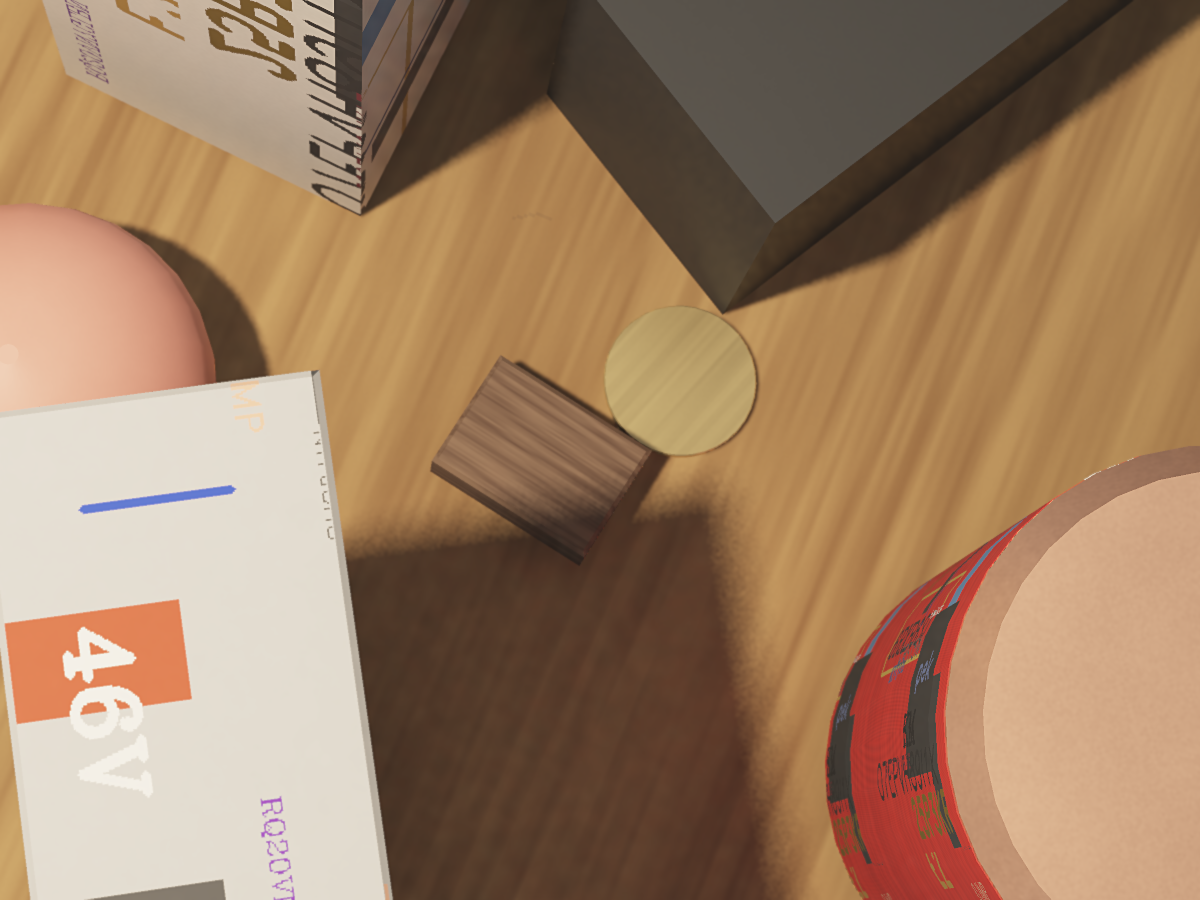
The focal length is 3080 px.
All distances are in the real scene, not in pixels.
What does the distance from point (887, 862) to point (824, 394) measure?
8.9 centimetres

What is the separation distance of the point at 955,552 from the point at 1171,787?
0.119 m

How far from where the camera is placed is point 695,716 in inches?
19.49

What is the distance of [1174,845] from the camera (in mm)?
387

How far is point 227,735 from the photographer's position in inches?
12.76

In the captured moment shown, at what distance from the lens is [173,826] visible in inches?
12.68

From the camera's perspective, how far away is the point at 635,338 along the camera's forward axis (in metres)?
0.502

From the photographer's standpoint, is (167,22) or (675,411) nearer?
(167,22)

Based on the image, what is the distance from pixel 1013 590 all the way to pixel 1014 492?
116mm

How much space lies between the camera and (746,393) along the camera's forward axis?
50.2 cm

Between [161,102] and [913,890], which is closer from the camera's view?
[913,890]

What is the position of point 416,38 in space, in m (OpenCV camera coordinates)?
(-0.028, -0.062, 0.464)

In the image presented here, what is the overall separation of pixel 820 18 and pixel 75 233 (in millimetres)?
114

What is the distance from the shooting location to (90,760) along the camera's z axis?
0.322 m

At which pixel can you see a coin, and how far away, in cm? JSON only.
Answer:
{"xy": [679, 381], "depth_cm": 50.2}

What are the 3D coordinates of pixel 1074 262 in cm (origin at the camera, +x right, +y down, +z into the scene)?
(7.9, -3.1, 51.2)

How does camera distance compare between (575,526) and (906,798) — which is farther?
(575,526)

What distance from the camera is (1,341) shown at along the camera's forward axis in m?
0.439
